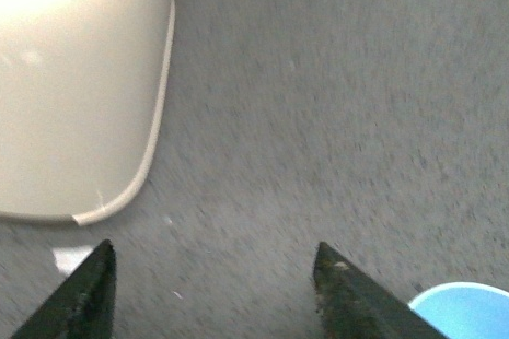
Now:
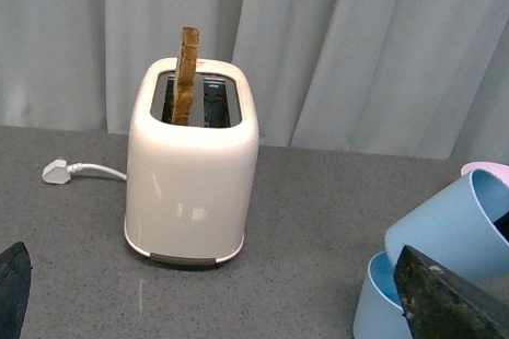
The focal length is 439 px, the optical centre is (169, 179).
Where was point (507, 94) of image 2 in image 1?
out of view
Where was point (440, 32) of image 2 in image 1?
out of view
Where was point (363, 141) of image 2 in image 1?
out of view
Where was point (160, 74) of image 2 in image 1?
out of view
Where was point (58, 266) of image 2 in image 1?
out of view
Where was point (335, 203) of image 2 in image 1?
[347, 80]
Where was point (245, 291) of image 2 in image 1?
[133, 277]
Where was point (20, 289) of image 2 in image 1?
on the gripper
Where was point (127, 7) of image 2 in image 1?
out of view
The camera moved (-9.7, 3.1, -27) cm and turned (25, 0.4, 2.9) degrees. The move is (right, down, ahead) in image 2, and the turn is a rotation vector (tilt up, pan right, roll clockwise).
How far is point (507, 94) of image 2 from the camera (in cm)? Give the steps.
Same point in image 1: out of view, so can't triangulate
Depth by eye ≈ 66.4 cm
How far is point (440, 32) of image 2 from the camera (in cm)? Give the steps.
Same point in image 1: out of view, so can't triangulate
Depth by eye ≈ 60.7 cm
